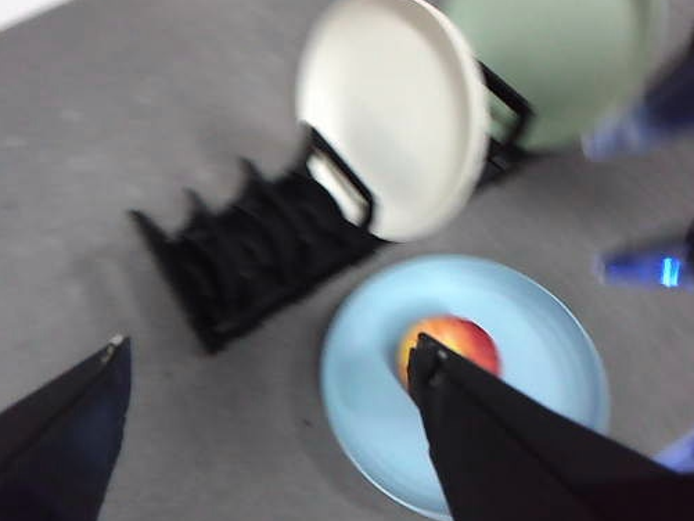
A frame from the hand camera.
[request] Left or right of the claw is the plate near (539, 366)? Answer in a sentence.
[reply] The side of the gripper that the plate near (539, 366) is on is the right.
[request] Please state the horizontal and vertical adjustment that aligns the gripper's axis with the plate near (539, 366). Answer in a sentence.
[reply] The in-plane displacement from the gripper axis to the plate near (539, 366) amounts to 204 mm right and 195 mm down.
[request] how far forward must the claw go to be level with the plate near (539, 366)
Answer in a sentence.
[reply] The along-axis distance from the fingertips to the plate near (539, 366) works out to 300 mm.
